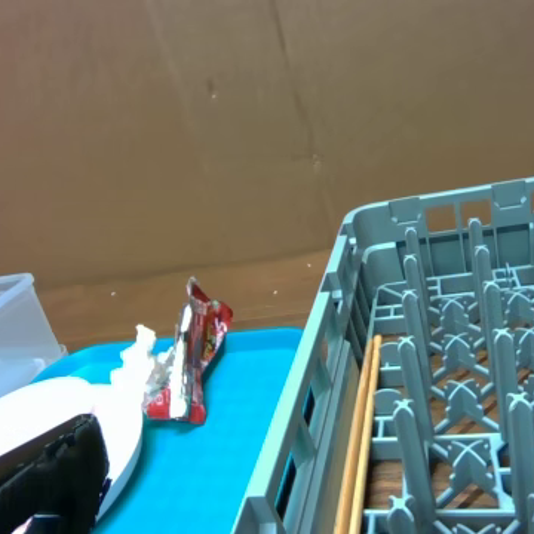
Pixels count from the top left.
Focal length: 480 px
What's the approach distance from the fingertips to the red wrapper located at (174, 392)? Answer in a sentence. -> The forward offset of the red wrapper located at (174, 392) from the gripper's fingertips along the gripper's axis is 23.4 cm.
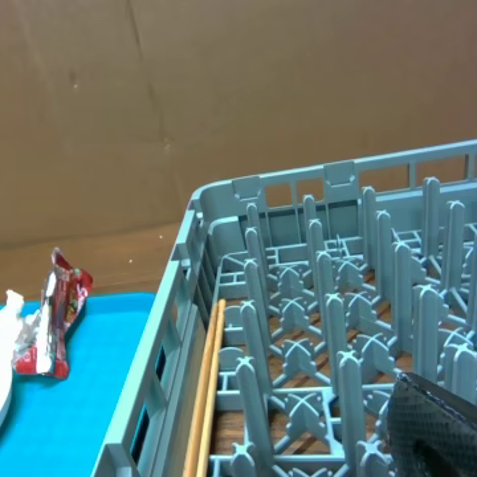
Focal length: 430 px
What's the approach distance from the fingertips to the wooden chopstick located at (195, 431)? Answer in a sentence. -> The forward offset of the wooden chopstick located at (195, 431) from the gripper's fingertips along the gripper's axis is 12.2 cm.
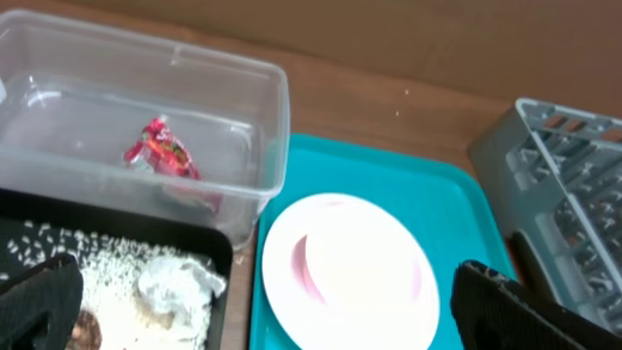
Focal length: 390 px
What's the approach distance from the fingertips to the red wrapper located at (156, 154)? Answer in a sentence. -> The forward offset of the red wrapper located at (156, 154) from the gripper's fingertips along the gripper's axis is 30.6 cm.
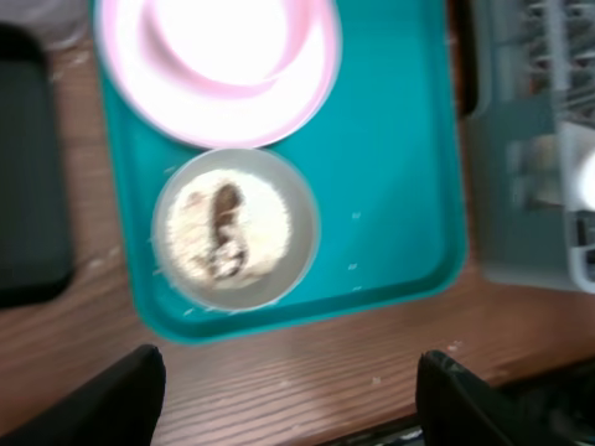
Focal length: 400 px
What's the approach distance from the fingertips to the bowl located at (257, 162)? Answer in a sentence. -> The forward offset of the bowl located at (257, 162) from the gripper's fingertips along the gripper's axis is 23.3 cm.
